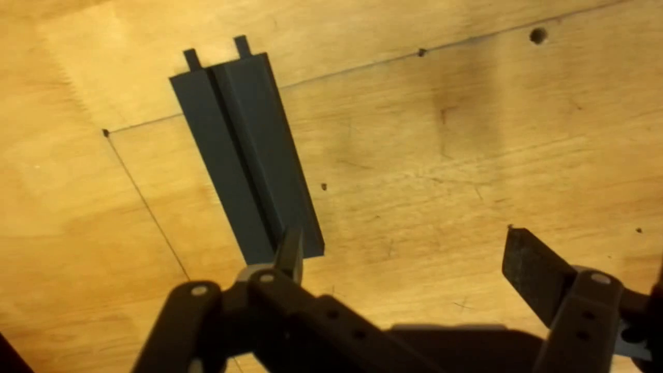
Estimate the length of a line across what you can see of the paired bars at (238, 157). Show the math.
Actual size ≈ 6.5 cm
Edges: (206, 168), (293, 141)
Size in the image = sqrt((293 - 206)^2 + (168 - 141)^2) = 91 px
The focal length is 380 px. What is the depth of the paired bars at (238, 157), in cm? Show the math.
Distance from the camera = focal length * actual size / size in the image = 380 * 6.5 / 91 = 27.1 cm
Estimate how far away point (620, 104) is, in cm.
24.4
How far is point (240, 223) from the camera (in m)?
0.288
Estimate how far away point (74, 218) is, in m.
0.314
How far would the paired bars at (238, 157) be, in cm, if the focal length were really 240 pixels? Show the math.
Distance from the camera = focal length * actual size / size in the image = 240 * 6.5 / 91 = 17.1 cm
